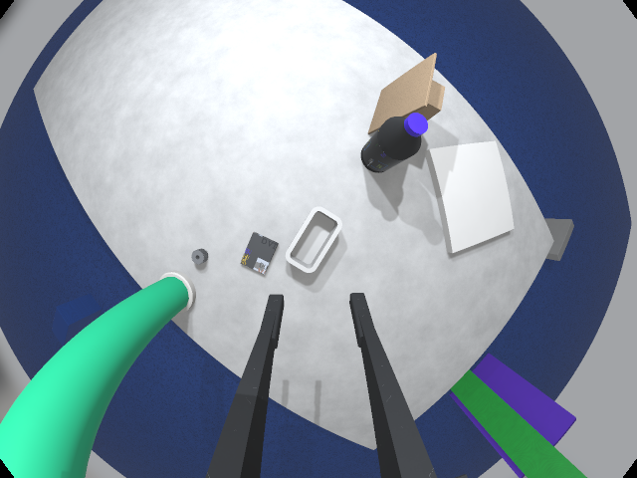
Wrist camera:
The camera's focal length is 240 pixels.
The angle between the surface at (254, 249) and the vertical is 90°.
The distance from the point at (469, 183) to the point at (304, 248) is 37.9 cm.
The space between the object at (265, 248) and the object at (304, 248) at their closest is 2.0 cm.
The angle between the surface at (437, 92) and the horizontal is 0°.
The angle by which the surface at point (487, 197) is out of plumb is 90°.
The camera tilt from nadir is 6°.
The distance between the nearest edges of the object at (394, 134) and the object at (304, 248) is 11.6 cm.
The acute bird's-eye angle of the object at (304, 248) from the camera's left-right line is 58°.
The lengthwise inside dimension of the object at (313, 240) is 9.4 cm.
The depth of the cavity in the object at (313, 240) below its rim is 4.1 cm.
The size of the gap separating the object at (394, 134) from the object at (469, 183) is 7.7 cm.
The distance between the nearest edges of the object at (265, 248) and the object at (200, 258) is 7.0 cm.
